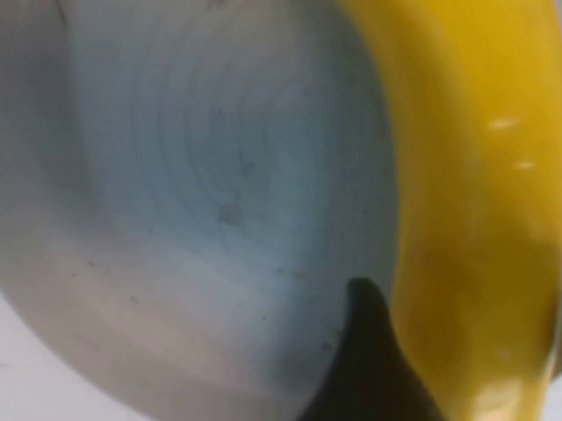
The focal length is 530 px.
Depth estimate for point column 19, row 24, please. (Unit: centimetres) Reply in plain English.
The estimated depth of point column 19, row 24 from the camera is 14.4 centimetres.

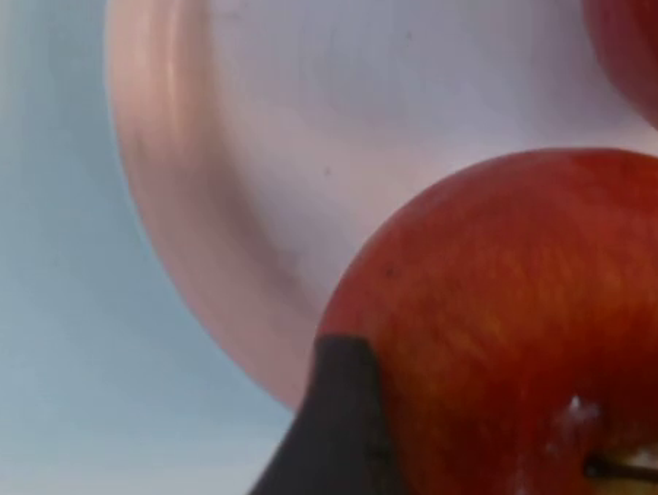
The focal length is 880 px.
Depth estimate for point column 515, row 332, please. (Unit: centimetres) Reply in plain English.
The estimated depth of point column 515, row 332 from the camera is 10.9 centimetres.

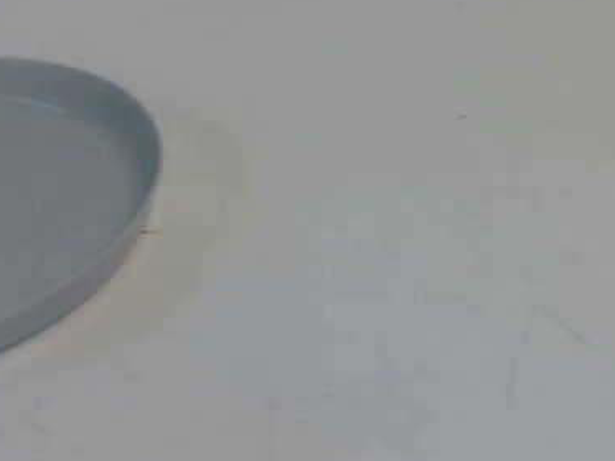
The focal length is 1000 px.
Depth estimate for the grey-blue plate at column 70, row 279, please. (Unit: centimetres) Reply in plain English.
The estimated depth of the grey-blue plate at column 70, row 279 from the camera is 34.4 centimetres.

